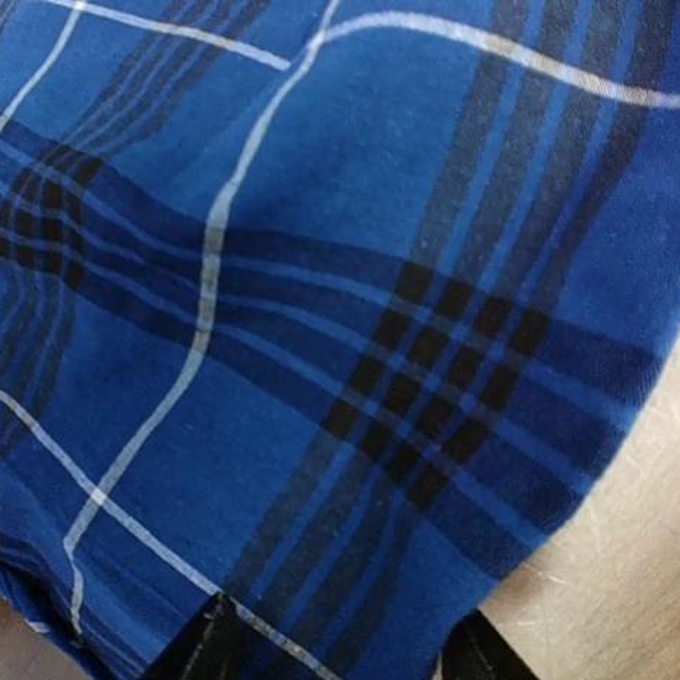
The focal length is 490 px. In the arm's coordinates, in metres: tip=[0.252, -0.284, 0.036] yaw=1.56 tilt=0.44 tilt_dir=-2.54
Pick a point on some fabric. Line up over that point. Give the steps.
Fabric: at (284, 306)
Going straight down, the gripper lands at: (349, 601)
Error right in the image ≈ -0.017 m
Error up in the image ≈ 0.065 m
Image right, in the arm's axes = (cos(yaw), sin(yaw)) = (cos(1.56), sin(1.56)) = (0.011, 1.000)
Image up, in the arm's axes = (-sin(yaw), cos(yaw)) = (-1.000, 0.011)
Move = error right × image right + error up × image up = -0.017 × (0.011, 1.000) + 0.065 × (-1.000, 0.011) = (-0.065, -0.016) m
Goal = tip + move = (0.252, -0.284) + (-0.065, -0.016) = (0.187, -0.300) m
Distance to move = √((-0.065)² + (-0.016)²) = 0.067 m
Lined up before the move (within 0.02 m)? 0.067 ≥ 0.02, so no
